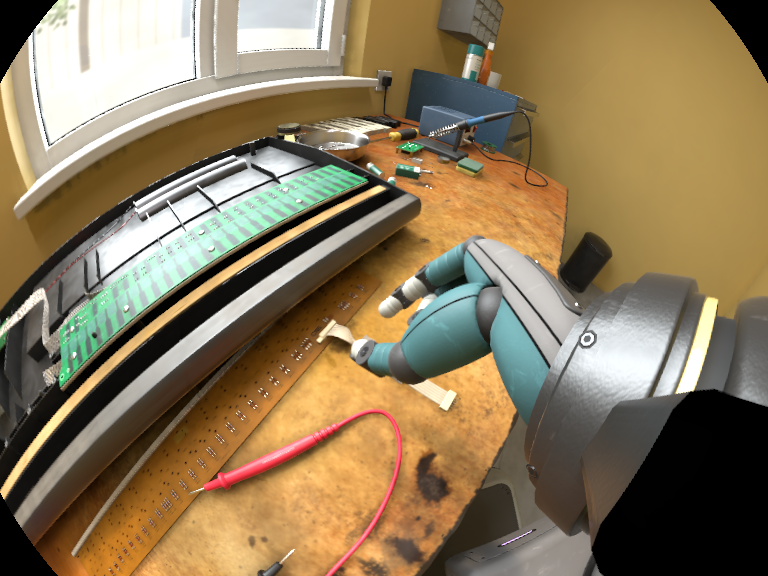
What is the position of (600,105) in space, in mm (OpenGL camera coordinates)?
(1319, 1112, -923)

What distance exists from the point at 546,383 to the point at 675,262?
227.1cm

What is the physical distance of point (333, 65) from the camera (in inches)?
25.15

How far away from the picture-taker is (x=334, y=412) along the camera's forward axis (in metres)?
0.181

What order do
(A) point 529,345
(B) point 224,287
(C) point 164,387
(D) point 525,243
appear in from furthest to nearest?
(D) point 525,243, (B) point 224,287, (C) point 164,387, (A) point 529,345

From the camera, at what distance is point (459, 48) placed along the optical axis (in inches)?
37.63

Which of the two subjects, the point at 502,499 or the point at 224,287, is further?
the point at 502,499

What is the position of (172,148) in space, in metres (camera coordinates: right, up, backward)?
(-0.470, 0.310, -0.389)

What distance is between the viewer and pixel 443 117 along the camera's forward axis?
0.615 m

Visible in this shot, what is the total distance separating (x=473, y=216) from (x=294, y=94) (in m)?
0.601

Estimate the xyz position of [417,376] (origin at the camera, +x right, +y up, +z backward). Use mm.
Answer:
(12, -33, -93)

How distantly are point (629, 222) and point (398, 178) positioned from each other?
1.815 metres

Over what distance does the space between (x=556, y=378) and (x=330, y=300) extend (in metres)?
0.224

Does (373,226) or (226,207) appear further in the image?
(226,207)

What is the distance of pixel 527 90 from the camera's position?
1173 millimetres

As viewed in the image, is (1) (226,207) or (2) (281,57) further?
(2) (281,57)

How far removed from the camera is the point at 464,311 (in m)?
0.076

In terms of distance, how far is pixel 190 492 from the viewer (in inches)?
4.26

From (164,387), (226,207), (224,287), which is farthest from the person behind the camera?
(226,207)

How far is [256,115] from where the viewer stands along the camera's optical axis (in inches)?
20.41

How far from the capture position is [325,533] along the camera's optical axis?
11.8 centimetres

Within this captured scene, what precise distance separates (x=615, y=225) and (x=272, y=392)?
6.799 ft

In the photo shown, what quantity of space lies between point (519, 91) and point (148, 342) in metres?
2.008
